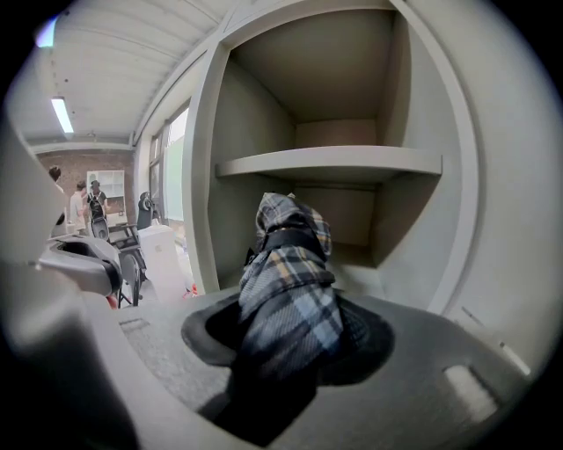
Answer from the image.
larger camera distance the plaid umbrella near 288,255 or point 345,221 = point 345,221
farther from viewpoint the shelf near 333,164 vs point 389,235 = point 389,235
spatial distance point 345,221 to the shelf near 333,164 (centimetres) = 37
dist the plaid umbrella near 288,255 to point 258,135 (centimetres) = 29
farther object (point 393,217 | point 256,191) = point 256,191
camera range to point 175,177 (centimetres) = 172
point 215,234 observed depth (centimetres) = 20
